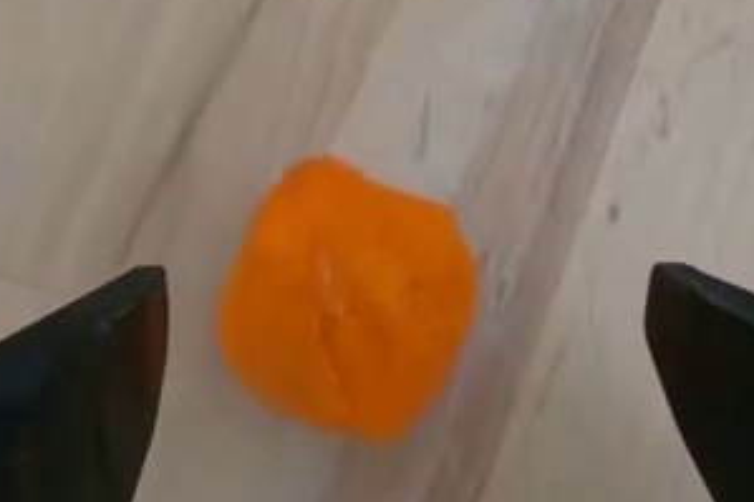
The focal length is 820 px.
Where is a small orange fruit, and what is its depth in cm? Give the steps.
Location: (344, 298)
Edges: (297, 417), (397, 191)
Span in pixels = sqrt((397 - 297)^2 + (417 - 191)^2) = 247 px
Physical span ≈ 3.6 cm
Distance from the camera = focal length * physical span / span in pixels = 820 * 3.6 / 247 = 12.0 cm
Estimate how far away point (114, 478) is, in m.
0.087
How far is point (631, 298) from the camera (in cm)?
13.9
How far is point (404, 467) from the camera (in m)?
0.133
